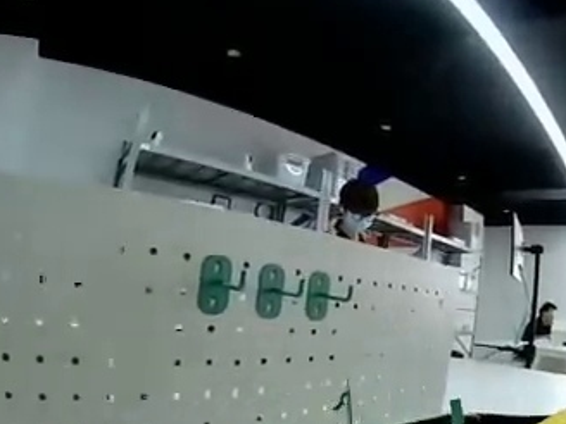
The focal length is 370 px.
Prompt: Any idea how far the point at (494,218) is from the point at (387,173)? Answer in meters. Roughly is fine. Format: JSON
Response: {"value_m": 2.06}

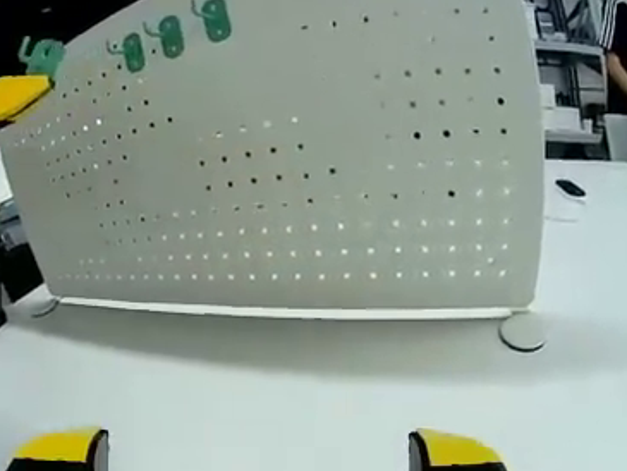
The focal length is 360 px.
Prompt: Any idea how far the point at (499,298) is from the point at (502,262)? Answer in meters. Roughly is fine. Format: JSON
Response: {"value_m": 0.04}

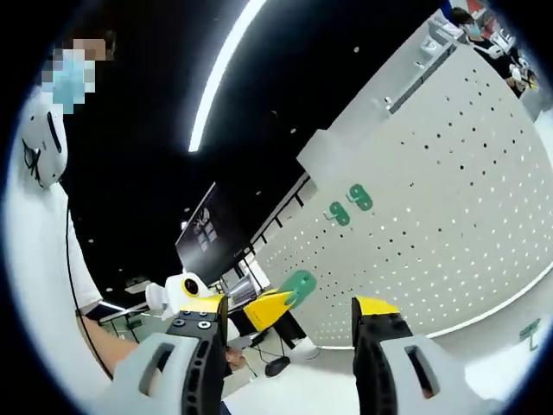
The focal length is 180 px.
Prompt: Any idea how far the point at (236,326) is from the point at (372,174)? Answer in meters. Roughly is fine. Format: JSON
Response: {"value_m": 0.26}

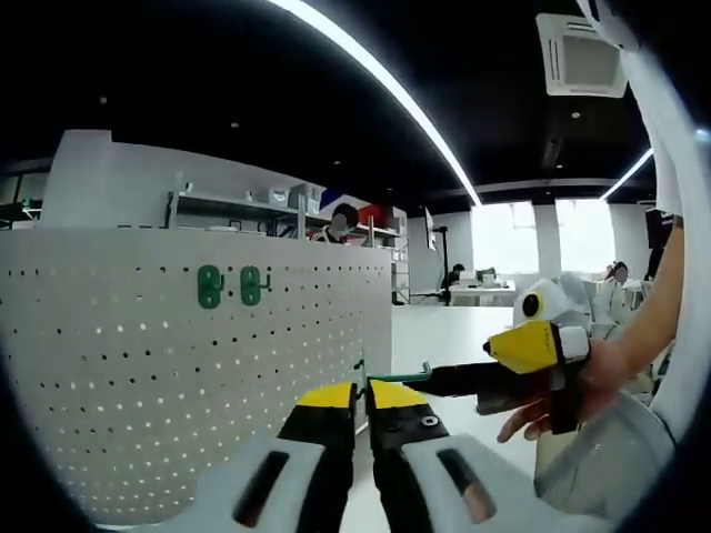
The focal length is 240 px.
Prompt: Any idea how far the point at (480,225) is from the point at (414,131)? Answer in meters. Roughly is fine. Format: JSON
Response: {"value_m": 3.26}

